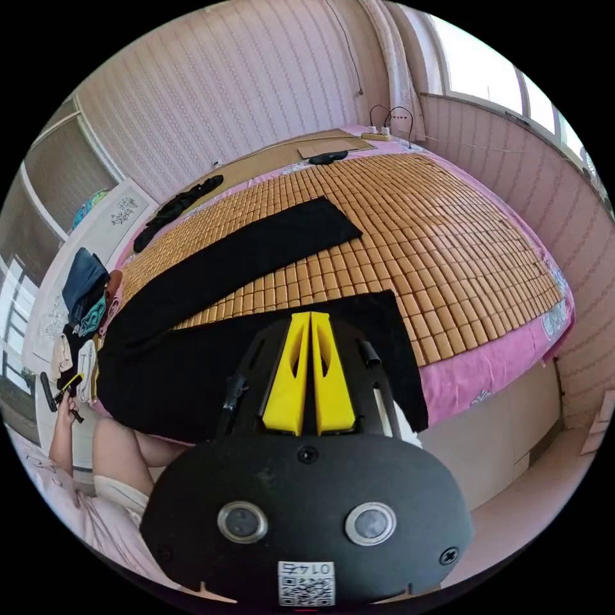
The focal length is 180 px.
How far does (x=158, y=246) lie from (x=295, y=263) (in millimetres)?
902

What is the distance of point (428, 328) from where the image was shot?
0.825 feet

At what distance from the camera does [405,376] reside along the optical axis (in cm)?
22.7

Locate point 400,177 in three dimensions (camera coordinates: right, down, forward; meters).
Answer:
(0.318, -0.473, 0.470)

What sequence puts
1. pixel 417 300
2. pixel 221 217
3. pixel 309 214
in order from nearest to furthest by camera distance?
pixel 417 300
pixel 309 214
pixel 221 217

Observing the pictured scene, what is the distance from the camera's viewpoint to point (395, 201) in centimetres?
41.1

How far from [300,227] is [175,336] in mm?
416

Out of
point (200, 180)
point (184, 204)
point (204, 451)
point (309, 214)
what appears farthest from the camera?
point (200, 180)

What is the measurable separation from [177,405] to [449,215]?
31.40 inches

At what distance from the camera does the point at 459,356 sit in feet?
0.72

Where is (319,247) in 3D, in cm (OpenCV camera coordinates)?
(2.3, -14.5, 37.7)

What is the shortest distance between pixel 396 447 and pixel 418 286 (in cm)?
30.8

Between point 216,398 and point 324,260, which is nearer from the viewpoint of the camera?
point 216,398

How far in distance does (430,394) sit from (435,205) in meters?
0.48

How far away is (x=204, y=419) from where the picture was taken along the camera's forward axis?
0.888 ft

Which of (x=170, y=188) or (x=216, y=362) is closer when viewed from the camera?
(x=216, y=362)

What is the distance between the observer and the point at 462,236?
1.013 ft

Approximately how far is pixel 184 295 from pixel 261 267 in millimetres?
244

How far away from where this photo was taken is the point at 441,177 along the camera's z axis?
437 mm

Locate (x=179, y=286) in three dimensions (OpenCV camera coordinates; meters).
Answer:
(-0.393, -0.082, 0.455)

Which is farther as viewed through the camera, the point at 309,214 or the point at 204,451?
the point at 309,214

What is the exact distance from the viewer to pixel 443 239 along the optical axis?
12.38 inches

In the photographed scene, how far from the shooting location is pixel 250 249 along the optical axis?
1.427 ft
